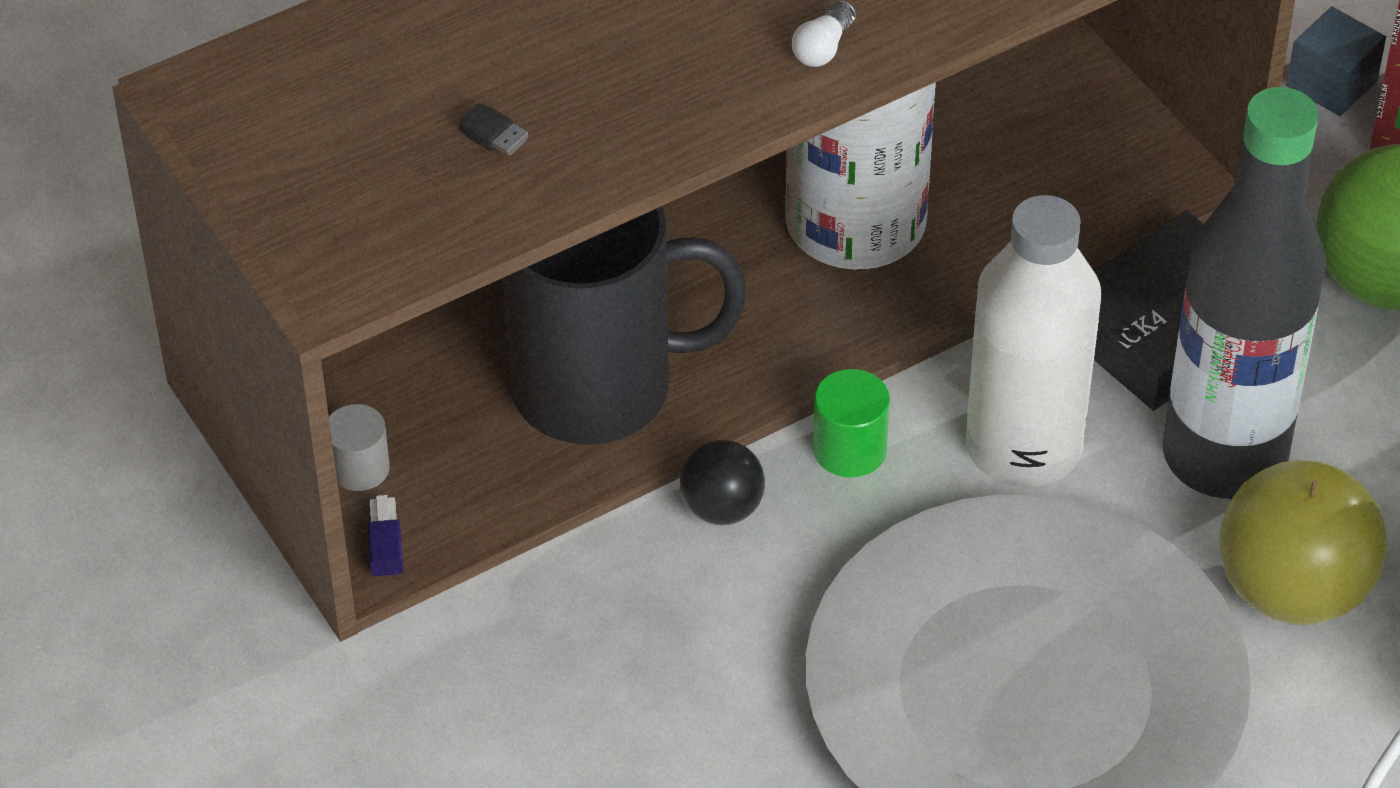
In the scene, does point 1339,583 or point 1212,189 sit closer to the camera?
point 1339,583

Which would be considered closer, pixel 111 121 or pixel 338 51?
pixel 338 51

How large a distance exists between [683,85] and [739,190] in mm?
228

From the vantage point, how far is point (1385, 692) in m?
1.65

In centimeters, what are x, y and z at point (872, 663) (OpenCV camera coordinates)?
(7.8, 12.2, 165.0)

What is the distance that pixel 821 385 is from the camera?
5.623 feet

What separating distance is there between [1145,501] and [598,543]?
0.26 meters

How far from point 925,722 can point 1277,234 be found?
267 mm

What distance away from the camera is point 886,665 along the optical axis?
1.65 meters

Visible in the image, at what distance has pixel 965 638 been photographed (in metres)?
1.67

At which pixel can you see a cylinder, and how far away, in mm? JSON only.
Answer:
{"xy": [359, 447], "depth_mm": 1692}

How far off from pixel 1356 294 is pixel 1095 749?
0.29 m

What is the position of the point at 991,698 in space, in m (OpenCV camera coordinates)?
(0.131, 0.137, 1.644)

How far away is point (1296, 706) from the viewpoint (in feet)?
5.40

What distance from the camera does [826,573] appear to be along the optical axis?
1693mm

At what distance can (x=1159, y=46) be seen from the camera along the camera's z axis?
1.85 meters

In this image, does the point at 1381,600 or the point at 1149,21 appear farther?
the point at 1149,21

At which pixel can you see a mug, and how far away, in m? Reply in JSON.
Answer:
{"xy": [606, 329], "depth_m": 1.669}

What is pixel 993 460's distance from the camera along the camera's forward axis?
1.72 metres
